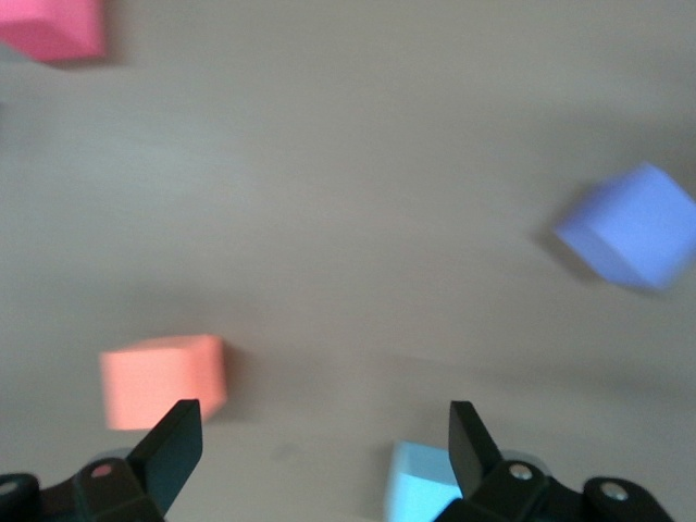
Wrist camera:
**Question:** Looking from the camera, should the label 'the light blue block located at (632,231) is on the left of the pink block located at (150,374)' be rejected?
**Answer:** yes

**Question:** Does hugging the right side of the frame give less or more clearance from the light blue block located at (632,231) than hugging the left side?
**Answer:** less

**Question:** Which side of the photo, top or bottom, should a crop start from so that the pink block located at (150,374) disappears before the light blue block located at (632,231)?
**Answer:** bottom

